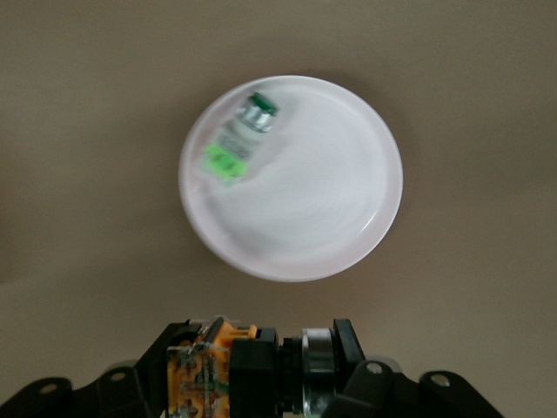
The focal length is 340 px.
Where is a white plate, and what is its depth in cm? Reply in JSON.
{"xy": [316, 200], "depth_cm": 30.2}
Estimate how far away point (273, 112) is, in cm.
25.6
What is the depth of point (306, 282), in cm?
34.7
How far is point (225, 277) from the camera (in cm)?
35.3
